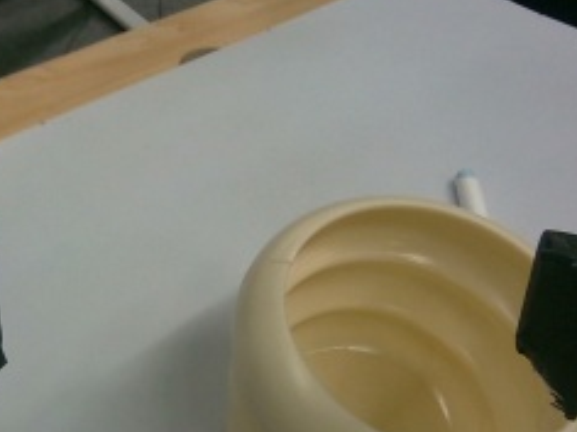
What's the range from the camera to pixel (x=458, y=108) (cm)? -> 38.3
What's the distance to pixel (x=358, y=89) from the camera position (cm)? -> 38.8
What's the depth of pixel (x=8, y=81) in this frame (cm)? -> 38.6
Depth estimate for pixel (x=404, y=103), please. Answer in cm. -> 38.2
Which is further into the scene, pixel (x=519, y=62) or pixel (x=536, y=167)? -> pixel (x=519, y=62)
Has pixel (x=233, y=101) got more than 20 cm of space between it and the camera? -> yes
